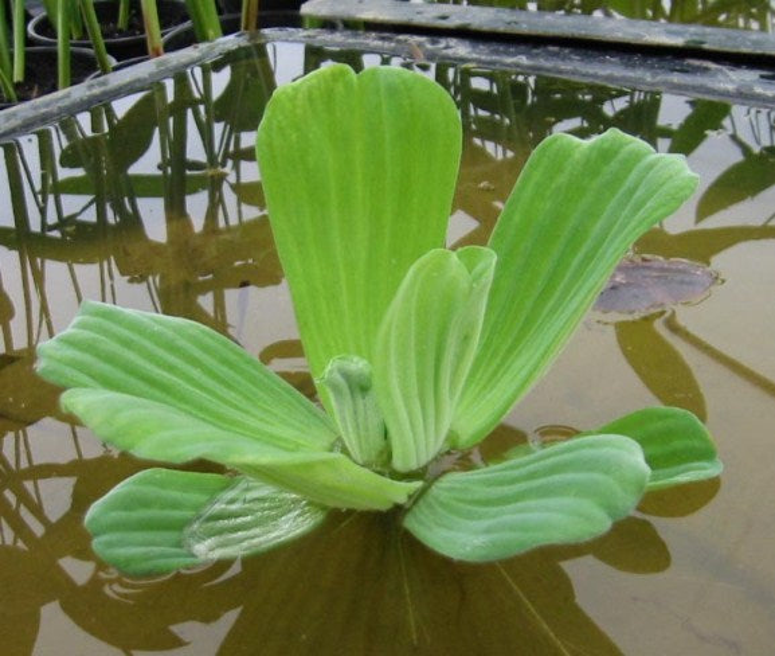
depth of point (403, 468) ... 43.4 centimeters
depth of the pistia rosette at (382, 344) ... 40.1 centimeters
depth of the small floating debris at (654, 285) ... 55.2 centimeters
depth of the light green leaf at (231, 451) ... 35.4 centimeters
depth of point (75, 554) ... 43.5 centimeters
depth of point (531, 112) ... 74.2 centimeters
